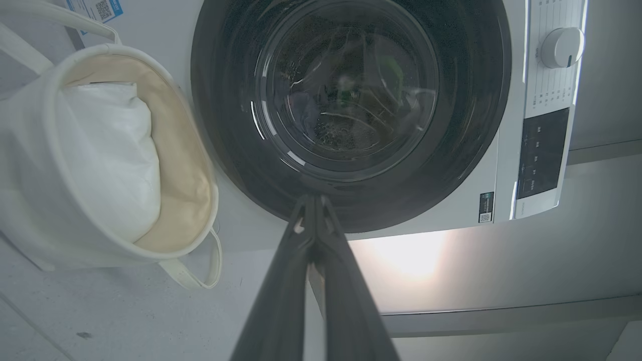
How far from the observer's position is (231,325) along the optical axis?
0.728m
